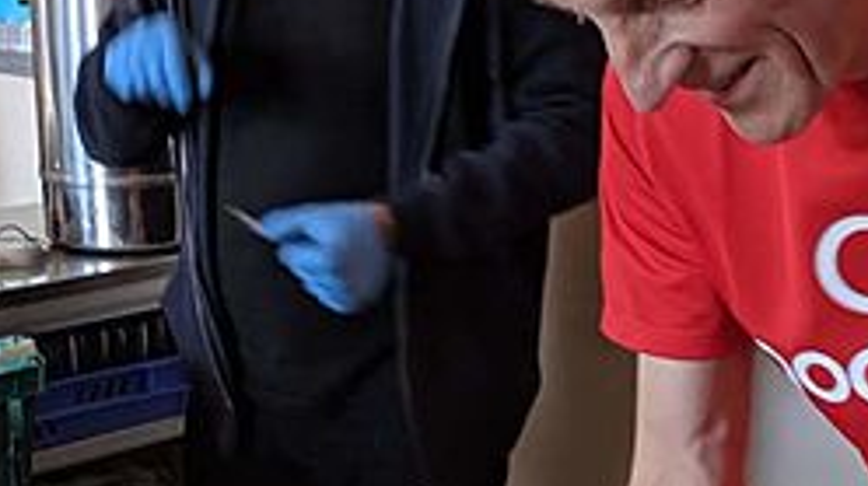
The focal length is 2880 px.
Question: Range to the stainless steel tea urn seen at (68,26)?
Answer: 3.46 m

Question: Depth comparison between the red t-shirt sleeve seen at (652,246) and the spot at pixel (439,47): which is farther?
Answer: the spot at pixel (439,47)

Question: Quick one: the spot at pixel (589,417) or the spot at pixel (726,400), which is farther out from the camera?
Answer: the spot at pixel (589,417)

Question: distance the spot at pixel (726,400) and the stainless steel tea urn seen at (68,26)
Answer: 1.42 m

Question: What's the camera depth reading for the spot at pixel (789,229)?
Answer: 2.10 m

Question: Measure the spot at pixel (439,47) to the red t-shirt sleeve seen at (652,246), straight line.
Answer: 0.79 m

